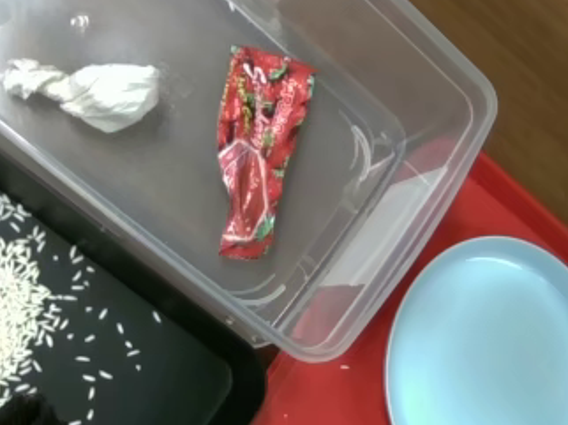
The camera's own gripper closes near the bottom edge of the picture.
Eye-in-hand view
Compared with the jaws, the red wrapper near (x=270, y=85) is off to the left.
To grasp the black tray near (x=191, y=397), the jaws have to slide left.
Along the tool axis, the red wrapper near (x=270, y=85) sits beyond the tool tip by 29.3 cm.
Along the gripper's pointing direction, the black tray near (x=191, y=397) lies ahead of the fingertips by 17.2 cm.
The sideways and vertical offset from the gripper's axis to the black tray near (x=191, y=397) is 8.2 cm to the left and 15.6 cm down.
